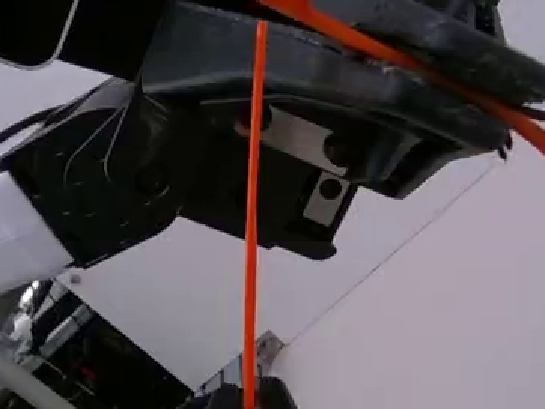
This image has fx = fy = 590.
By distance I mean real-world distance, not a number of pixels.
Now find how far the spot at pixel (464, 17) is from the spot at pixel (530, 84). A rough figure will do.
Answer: 58 mm
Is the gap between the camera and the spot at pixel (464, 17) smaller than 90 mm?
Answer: no
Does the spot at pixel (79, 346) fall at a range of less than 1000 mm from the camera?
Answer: no
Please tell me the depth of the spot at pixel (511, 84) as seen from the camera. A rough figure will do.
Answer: 64 mm
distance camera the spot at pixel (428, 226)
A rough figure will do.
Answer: 844 mm
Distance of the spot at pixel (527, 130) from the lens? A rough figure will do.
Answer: 75 mm
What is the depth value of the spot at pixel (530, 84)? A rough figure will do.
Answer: 64 mm
